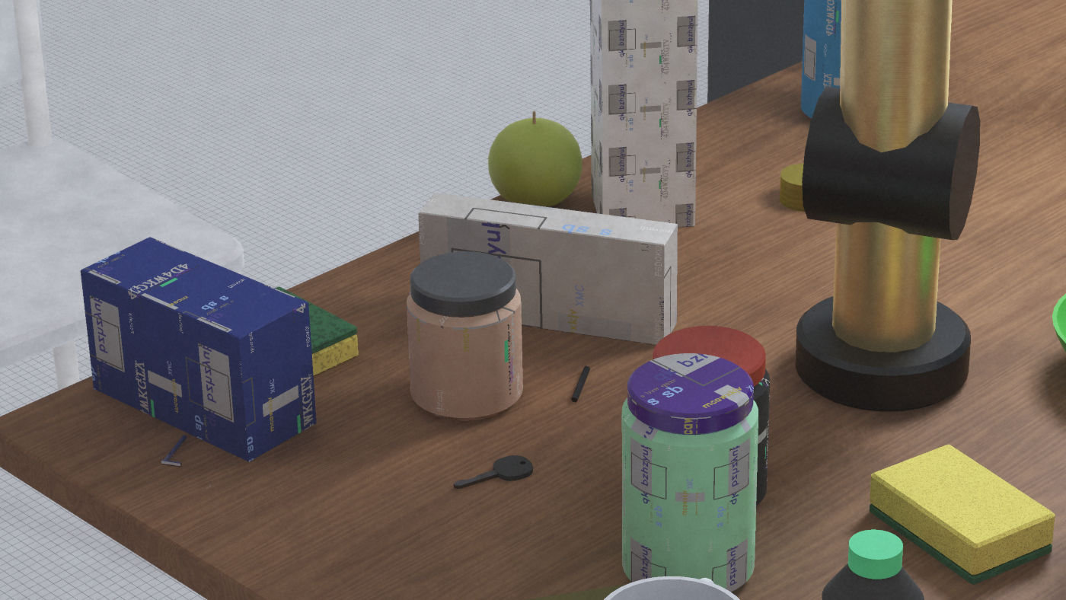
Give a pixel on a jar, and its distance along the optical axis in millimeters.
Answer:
(464, 336), 1786 millimeters

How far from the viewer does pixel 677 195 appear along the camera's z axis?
2.066m

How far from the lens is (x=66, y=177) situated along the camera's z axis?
304.2 centimetres

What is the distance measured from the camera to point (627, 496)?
5.299ft

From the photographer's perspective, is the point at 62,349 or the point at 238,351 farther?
the point at 62,349

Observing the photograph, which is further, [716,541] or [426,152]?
[426,152]

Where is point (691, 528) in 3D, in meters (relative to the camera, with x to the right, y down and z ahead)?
(0.096, 0.138, 1.594)

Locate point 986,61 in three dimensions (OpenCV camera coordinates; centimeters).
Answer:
(40.5, -21.3, 236.0)

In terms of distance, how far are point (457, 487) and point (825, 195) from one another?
0.316 meters

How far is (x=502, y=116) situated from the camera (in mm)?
4286

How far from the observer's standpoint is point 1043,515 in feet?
5.419

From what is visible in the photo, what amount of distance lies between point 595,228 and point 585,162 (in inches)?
11.76

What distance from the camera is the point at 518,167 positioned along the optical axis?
207.3 centimetres

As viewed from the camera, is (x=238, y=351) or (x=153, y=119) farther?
(x=153, y=119)

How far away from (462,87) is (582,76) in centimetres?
20.3

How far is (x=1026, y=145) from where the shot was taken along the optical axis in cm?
220.2

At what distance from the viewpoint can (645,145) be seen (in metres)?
2.042

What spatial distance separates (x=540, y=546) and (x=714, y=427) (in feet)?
0.581
